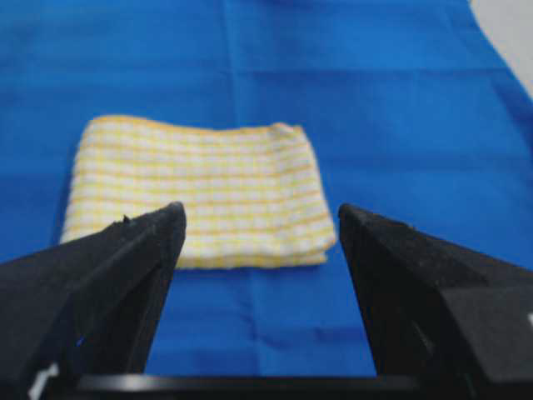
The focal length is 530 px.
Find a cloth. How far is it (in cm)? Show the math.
Pixel: (246, 185)
Opposite edges: (71, 188), (325, 200)
Size in pixels = sqrt((325 - 71)**2 + (200 - 188)**2) = 254 px
True size ~ 18.3 cm
Distance = focal length * true size / size in pixels = 530 * 18.3 / 254 = 38.2 cm
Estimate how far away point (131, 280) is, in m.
0.113
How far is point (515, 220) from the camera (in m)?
0.413
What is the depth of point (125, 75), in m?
0.506
